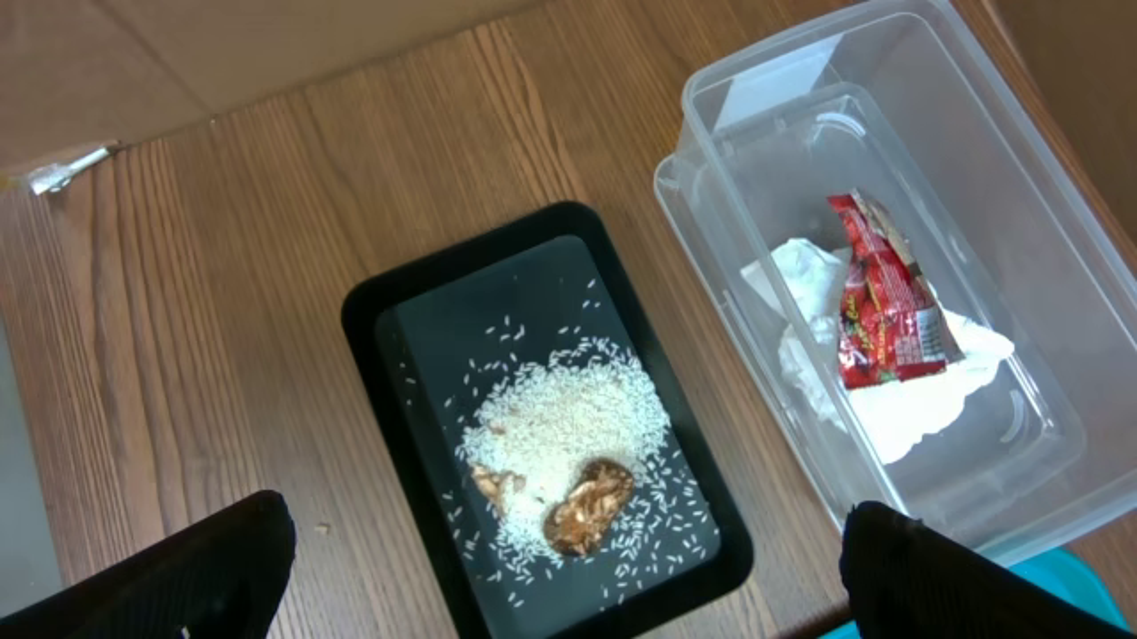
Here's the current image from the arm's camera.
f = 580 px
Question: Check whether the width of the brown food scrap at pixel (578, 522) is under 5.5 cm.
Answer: Yes.

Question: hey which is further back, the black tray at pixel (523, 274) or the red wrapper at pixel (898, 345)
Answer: black tray

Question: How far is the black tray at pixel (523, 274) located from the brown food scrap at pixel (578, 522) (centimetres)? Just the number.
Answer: 17.7

